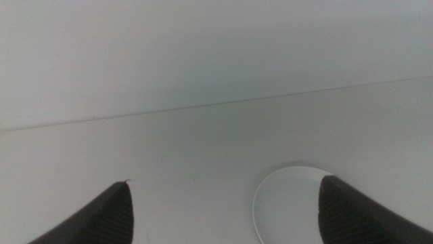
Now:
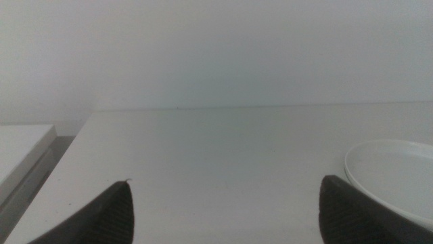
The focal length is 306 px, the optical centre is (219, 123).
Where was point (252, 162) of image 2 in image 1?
[177, 203]
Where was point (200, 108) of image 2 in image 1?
[125, 121]
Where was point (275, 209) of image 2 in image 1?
out of view
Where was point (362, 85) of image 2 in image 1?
[285, 82]
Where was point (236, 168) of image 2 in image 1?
[162, 214]
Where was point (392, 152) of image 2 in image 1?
[300, 177]
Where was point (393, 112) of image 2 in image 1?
[310, 115]
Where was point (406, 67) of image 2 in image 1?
[327, 64]
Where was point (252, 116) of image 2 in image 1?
[179, 130]
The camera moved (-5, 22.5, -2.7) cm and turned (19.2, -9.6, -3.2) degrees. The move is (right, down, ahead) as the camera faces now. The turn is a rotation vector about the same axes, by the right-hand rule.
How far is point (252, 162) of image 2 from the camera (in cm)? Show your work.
Same point in image 1: (177, 203)
Lens distortion: small
With the camera's turn undone = (177, 203) rotated by (-19.2, 9.6, 3.2) degrees = (218, 325)
Shift in y = 325 − 162 = 163 px
Pixels from centre = 325 − 123 = 202 px
Depth = (focal length × move down − pixels from centre × move ahead) ÷ shift = (306 × 22.5 − 202 × (-2.7)) ÷ 163 = (6885 − (-545.4)) ÷ 163 = 7430.4 ÷ 163 = 45.6 cm
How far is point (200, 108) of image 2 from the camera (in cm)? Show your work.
Same point in image 1: (125, 121)
Lens distortion: small
With the camera's turn undone = (125, 121) rotated by (-19.2, 9.6, 3.2) degrees = (173, 222)
Shift in y = 222 − 108 = 114 px
Pixels from centre = 222 − 123 = 99 px
Depth = (focal length × move down − pixels from centre × move ahead) ÷ shift = (306 × 22.5 − 99 × (-2.7)) ÷ 114 = (6885 − (-267.3)) ÷ 114 = 7152.3 ÷ 114 = 62.7 cm
